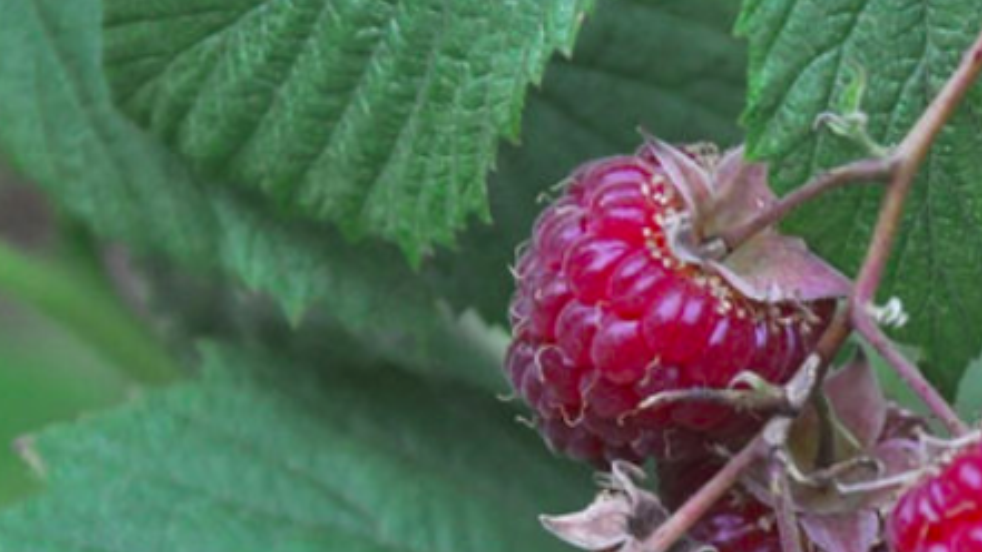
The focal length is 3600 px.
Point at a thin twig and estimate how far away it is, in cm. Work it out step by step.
Position in the image: (811, 192)
Edges: (722, 239), (889, 156)
Apparent size = sqrt((889 - 722)^2 + (239 - 156)^2) = 186 px
Real size: about 1.1 cm
Depth = focal length * real size / apparent size = 3600 * 1.1 / 186 = 21.3 cm
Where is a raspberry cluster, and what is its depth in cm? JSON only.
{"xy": [882, 506], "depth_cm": 21.7}
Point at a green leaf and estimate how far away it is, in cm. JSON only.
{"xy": [79, 134], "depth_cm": 26.1}
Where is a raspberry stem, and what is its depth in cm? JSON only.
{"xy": [920, 145], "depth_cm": 21.7}
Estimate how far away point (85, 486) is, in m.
0.26
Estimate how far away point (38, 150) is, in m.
0.26
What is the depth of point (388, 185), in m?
0.24
